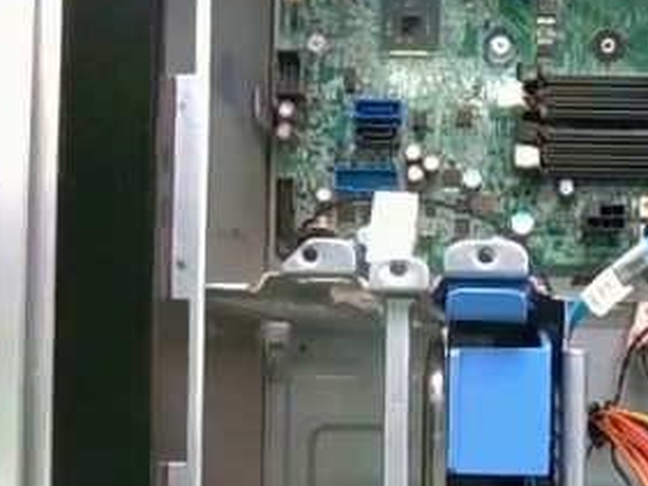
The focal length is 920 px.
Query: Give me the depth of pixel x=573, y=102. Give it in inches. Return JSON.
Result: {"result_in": 12.5}
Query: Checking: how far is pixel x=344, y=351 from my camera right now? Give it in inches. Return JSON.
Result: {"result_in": 13.4}
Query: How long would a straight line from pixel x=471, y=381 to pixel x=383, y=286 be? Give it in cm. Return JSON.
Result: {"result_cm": 2.6}
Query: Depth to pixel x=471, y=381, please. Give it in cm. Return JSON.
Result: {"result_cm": 18.2}
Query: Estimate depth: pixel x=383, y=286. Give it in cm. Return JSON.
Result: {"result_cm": 18.6}
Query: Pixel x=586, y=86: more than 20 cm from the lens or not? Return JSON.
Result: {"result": true}
